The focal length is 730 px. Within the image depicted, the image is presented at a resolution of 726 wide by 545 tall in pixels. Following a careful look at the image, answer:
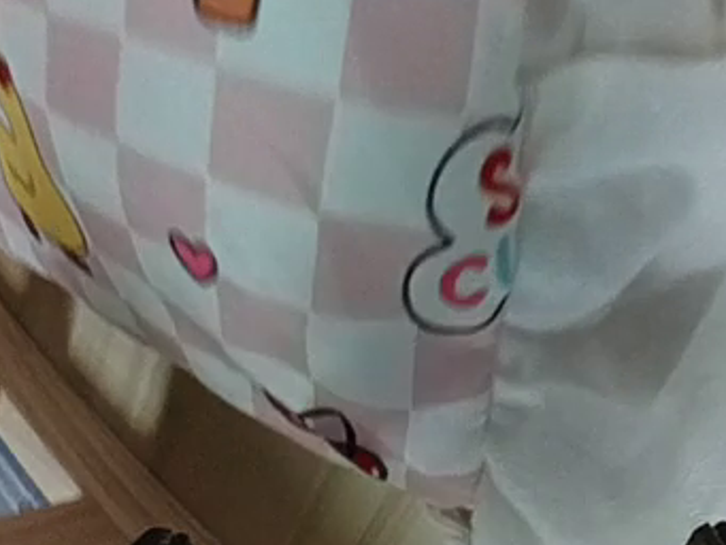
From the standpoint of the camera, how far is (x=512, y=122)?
89mm

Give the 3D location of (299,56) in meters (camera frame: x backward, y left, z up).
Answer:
(-0.084, 0.008, 0.025)

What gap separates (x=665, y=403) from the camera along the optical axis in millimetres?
122

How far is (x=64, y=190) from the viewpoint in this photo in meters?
0.123

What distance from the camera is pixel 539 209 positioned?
0.385 ft

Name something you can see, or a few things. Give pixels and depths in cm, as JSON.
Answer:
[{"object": "ruffle", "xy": [695, 390], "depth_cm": 12.1}]

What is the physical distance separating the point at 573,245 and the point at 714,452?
0.159 feet

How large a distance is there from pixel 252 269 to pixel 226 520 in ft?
0.364

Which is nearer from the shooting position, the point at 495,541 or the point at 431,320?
the point at 431,320

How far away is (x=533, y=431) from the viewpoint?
0.122 m

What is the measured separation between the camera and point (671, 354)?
0.399 feet

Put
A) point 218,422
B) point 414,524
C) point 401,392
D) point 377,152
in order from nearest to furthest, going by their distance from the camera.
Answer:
1. point 377,152
2. point 401,392
3. point 414,524
4. point 218,422

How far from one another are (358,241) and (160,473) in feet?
0.450

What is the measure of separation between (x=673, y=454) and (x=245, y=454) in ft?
0.351

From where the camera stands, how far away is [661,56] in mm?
110

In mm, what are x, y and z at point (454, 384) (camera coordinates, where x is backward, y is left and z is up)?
(-111, -14, -17)

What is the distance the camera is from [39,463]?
7.68 inches

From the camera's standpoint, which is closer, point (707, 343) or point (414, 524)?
point (707, 343)
